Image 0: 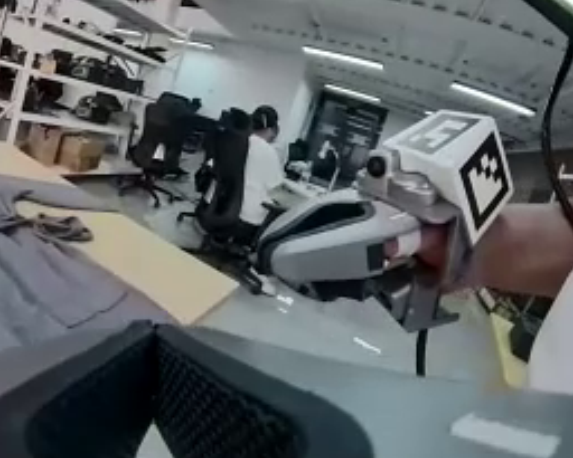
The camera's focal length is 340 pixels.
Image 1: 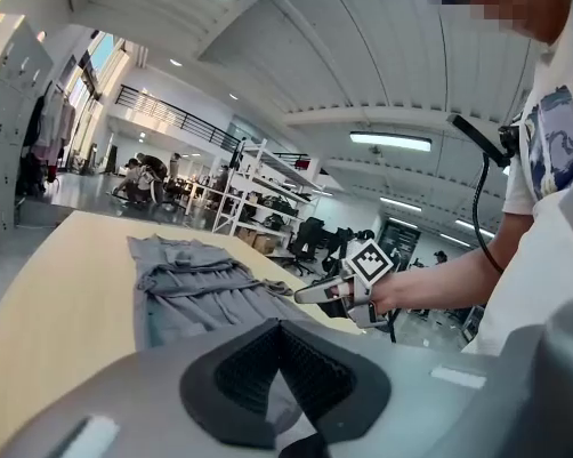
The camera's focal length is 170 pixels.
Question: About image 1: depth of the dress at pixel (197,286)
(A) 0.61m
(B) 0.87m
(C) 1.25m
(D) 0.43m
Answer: D

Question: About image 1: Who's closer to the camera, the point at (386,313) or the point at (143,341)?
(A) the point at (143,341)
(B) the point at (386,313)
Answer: A

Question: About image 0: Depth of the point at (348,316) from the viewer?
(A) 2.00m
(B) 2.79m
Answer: B

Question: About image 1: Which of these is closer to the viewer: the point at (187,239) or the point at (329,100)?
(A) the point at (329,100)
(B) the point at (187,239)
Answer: B

